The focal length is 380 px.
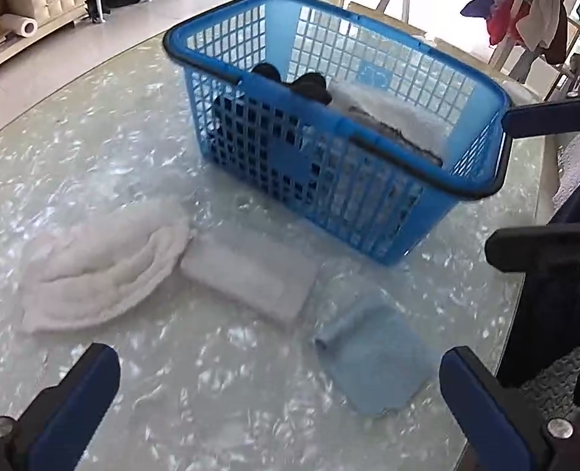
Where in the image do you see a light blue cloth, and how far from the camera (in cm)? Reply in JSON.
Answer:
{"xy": [373, 355], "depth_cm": 24.4}

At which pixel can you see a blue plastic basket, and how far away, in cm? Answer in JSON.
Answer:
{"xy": [475, 191], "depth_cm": 18.5}

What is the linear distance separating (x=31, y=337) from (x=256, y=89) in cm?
22.7

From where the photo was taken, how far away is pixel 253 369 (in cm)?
23.0

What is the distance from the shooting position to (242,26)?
296mm

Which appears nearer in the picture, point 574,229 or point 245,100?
point 574,229

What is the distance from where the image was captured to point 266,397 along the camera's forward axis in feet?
0.727

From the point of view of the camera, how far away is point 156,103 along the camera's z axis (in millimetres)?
366

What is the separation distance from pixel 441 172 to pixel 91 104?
1.177ft

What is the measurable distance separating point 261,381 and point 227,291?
66 mm

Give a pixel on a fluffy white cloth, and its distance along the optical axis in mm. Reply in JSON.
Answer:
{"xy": [104, 272], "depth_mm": 250}

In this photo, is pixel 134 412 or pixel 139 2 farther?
pixel 139 2

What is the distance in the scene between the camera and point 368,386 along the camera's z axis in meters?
0.231

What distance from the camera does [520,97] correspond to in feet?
1.612

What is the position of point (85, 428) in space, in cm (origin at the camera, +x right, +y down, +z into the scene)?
(-5.0, 4.8, 7.4)

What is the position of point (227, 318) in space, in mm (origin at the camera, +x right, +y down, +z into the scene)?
(-42, 56, 248)

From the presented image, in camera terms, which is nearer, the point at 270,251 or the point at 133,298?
the point at 133,298

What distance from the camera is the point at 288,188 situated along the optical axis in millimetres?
286

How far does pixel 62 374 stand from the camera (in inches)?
8.06

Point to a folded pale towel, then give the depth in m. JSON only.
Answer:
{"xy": [253, 275], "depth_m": 0.264}

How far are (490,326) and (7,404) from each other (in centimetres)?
36.6
